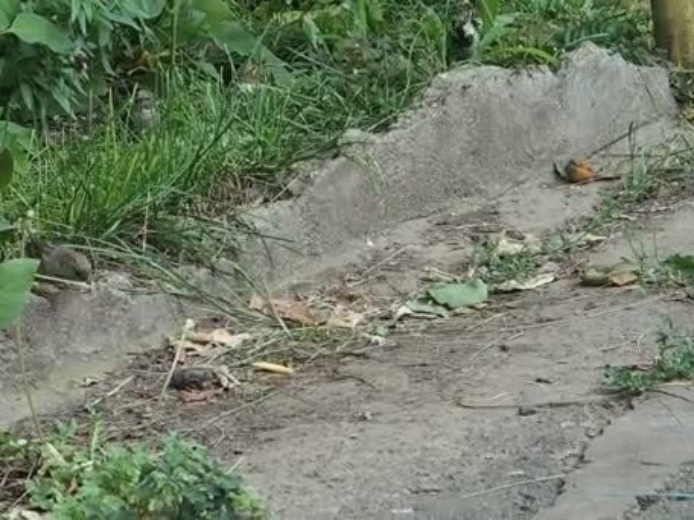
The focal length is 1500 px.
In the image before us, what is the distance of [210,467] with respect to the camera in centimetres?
244

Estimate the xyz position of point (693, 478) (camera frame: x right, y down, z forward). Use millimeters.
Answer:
(636, 401, 2751)

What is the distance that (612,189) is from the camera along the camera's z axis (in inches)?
208

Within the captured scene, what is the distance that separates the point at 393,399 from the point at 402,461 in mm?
420

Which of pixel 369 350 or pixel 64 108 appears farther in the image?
pixel 64 108

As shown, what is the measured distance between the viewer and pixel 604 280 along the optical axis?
4.21 metres

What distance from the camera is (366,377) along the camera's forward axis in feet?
11.9

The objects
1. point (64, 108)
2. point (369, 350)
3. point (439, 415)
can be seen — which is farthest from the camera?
point (64, 108)

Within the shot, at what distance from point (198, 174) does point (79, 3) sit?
1.99ft

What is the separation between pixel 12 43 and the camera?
14.7 ft

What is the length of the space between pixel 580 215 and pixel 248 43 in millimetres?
1275

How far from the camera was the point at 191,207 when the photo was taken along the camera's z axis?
429 centimetres

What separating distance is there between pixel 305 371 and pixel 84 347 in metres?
0.55

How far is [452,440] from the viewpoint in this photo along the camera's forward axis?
3.12 metres

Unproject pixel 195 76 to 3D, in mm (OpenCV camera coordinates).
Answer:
(-510, -618, 5086)

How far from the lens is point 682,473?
9.10 feet

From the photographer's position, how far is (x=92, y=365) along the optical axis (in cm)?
375

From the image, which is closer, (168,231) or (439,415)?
(439,415)

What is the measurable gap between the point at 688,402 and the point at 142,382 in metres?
1.34

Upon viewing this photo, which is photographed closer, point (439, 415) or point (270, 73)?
point (439, 415)

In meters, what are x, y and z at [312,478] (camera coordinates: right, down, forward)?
(-0.07, 0.43, 2.97)

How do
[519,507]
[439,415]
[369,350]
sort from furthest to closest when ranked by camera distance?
[369,350]
[439,415]
[519,507]

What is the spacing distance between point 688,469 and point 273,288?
1.77 meters
